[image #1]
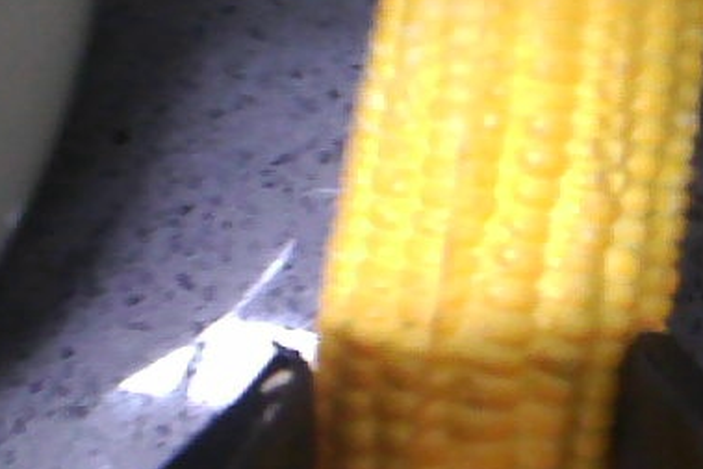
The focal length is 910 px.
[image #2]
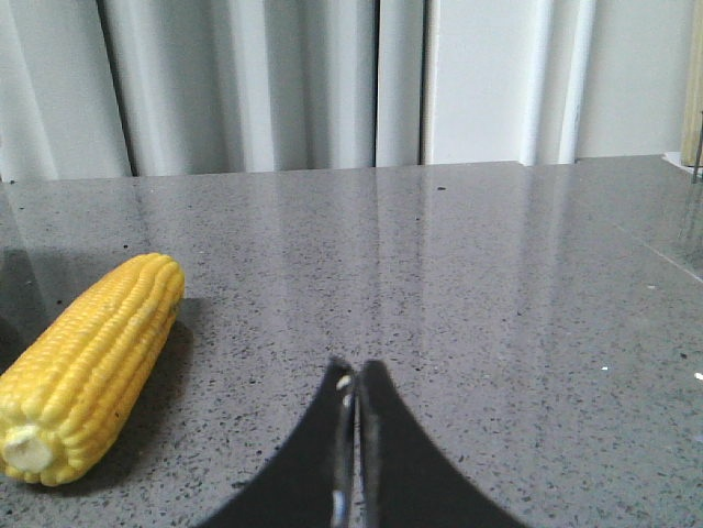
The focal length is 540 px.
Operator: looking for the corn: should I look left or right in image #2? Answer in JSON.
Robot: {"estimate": "left"}
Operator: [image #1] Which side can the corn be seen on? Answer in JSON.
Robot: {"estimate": "right"}
